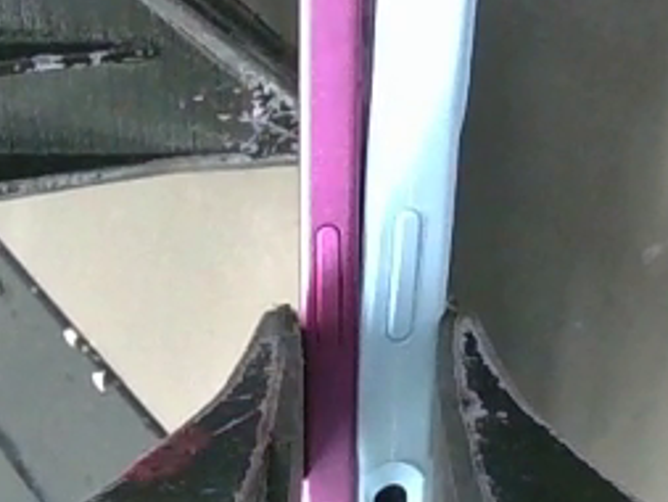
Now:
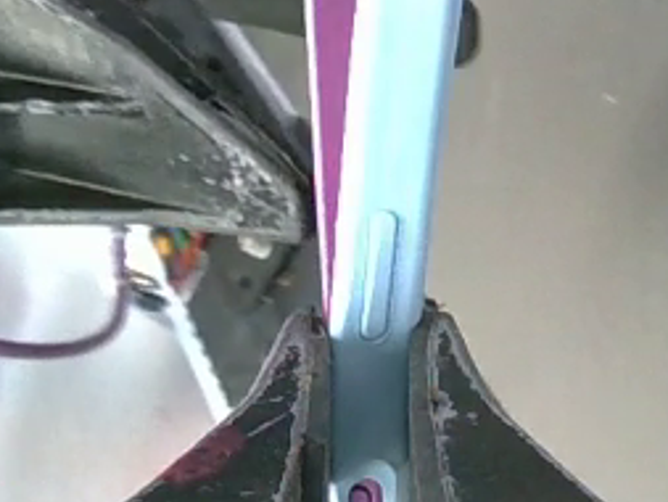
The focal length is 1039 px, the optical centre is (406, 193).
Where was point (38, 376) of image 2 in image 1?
out of view
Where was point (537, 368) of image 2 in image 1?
[178, 371]
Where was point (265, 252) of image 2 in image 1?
out of view
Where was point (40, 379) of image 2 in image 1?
out of view
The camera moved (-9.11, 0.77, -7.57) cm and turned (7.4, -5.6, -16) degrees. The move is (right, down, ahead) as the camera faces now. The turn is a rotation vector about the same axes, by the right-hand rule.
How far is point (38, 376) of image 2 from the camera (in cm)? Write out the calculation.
In image 1: out of view, so can't triangulate
Depth ≈ 60.6 cm
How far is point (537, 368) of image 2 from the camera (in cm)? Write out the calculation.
In image 1: (178, 371)
Lens distortion: small
Corrected for the turn = (178, 371) rotated by (-7.4, 5.6, 16) degrees = (218, 449)
Parallax in x = 218 - 537 = -319 px
Pixels from centre = 218 - 406 = -188 px
Depth = (focal length × move right - pixels from centre × move ahead) / parallax = (1039 × (-9.11) - (-188) × (-7.57)) / (-319) = (-9465.29 - 1423.16) / (-319) = -10888.45 / (-319) = 34.1 cm
